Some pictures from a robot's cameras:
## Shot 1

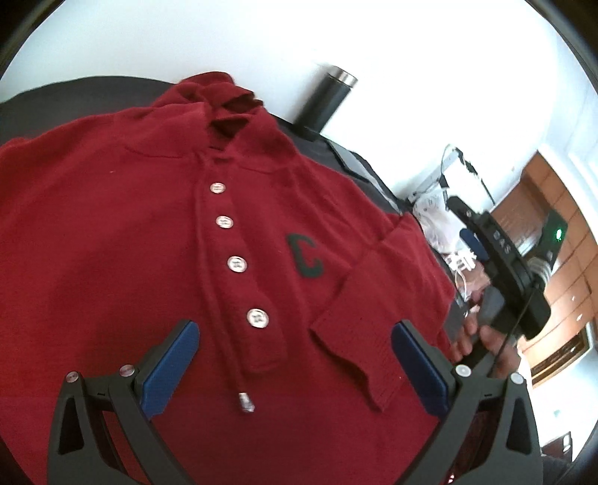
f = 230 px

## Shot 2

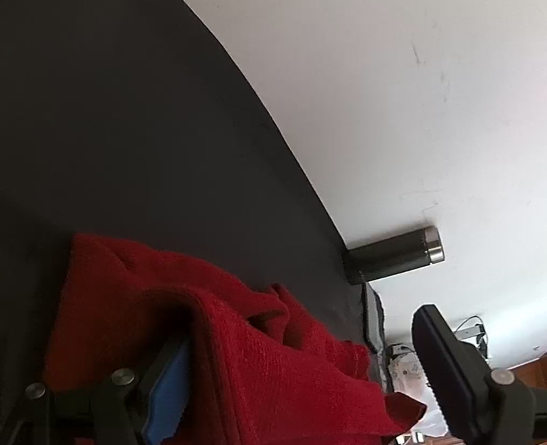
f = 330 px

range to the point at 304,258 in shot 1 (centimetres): 20
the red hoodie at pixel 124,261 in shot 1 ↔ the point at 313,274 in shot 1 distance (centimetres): 15
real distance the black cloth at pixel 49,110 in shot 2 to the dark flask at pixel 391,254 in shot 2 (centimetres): 54
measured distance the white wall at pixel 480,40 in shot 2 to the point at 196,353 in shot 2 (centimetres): 37
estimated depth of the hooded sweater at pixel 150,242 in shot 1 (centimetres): 13
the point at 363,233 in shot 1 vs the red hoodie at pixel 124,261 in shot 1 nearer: red hoodie at pixel 124,261 in shot 1
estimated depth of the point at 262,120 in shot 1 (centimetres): 25
